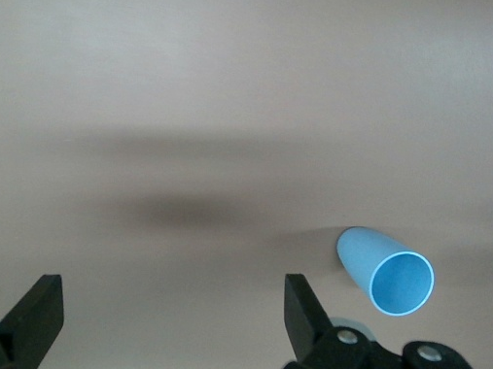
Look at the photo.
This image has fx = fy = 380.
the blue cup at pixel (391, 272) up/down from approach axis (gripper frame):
down 12.3 centimetres
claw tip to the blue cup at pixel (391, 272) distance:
38.9 centimetres
